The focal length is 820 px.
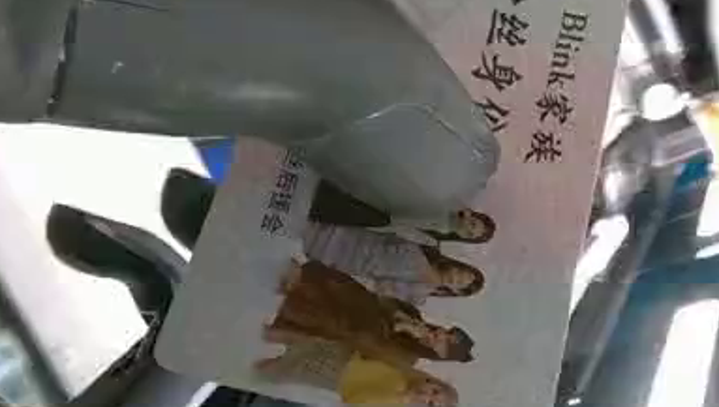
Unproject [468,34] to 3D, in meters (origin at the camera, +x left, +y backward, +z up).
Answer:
(-0.018, -0.129, 0.027)

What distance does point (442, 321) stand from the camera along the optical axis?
11.6 centimetres

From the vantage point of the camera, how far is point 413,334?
116 millimetres

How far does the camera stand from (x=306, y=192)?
0.124 m

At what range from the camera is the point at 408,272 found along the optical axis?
0.119 m

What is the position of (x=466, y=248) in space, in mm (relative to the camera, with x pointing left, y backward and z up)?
(-16, -118, -7)

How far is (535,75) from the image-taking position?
0.413ft

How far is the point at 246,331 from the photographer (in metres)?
0.120

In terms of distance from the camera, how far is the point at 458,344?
11.5 centimetres

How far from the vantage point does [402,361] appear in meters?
0.116

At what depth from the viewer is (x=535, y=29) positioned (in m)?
0.128
